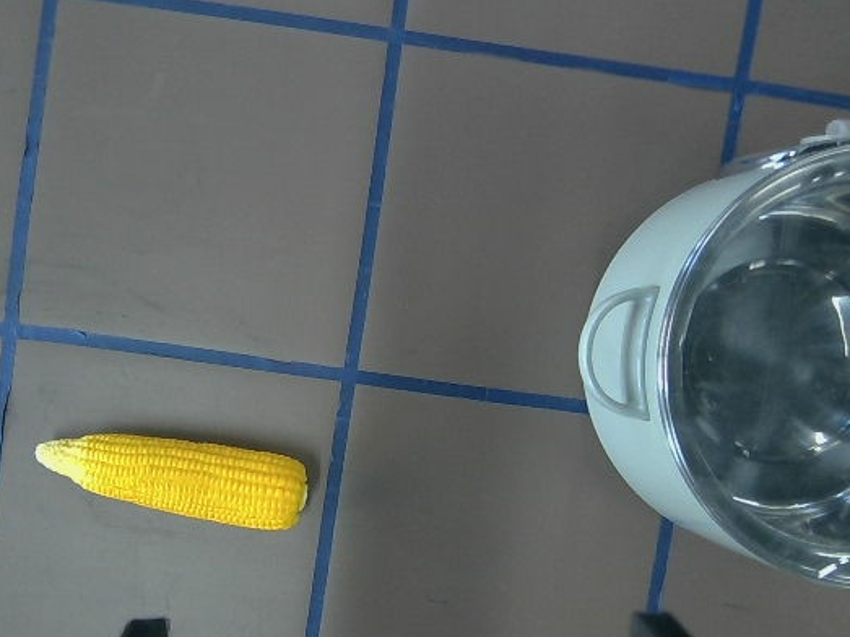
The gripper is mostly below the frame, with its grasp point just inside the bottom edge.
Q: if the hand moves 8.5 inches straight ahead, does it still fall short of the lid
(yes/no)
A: yes
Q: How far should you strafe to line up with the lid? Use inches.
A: right by 10.5 inches
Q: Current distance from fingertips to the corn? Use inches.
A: 13.4 inches
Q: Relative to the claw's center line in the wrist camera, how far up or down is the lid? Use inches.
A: up by 0.6 inches
